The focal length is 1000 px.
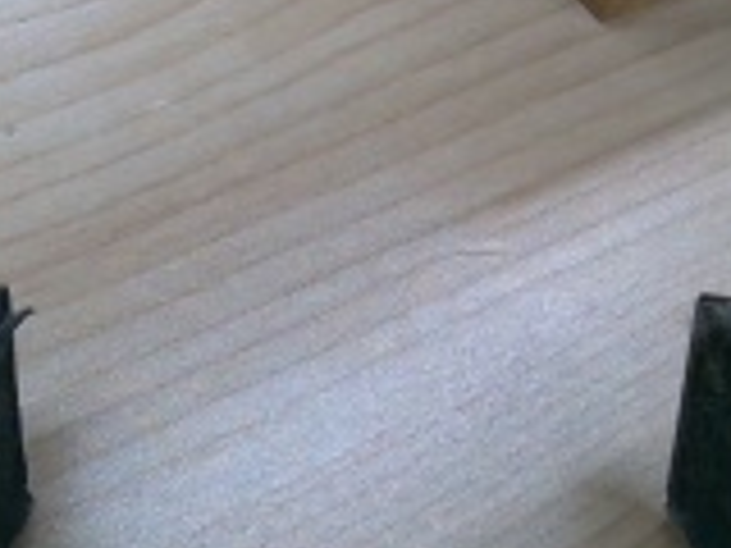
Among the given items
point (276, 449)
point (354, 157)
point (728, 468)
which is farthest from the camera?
point (354, 157)

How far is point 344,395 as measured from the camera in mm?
113

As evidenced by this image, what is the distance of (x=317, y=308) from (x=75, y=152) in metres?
0.038

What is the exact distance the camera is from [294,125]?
132 mm

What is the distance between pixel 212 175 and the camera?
4.99 inches

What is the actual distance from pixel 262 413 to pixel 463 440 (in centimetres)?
2.3

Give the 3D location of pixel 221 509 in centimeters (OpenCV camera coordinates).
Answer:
(-1.6, 2.5, 10.4)

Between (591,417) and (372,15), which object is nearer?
(591,417)

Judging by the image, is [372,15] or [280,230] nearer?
[280,230]

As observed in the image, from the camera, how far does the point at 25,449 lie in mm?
104

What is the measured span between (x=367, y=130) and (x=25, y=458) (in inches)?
2.44

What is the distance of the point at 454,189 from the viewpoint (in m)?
0.130

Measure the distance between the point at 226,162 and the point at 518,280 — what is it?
4.0 cm

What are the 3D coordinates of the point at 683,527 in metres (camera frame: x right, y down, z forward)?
(0.033, 0.027, 0.108)

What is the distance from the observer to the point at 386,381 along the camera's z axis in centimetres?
11.5

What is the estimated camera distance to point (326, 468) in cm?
10.8

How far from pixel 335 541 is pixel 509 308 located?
3.6 cm

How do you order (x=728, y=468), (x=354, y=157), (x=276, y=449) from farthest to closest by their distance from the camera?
(x=354, y=157) → (x=276, y=449) → (x=728, y=468)

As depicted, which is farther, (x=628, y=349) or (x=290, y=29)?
(x=290, y=29)

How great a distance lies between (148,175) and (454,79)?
0.044 m

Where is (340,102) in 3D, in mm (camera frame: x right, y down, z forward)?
(-4, -23, 135)

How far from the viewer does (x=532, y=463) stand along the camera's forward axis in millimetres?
112

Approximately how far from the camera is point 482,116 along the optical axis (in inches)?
5.39
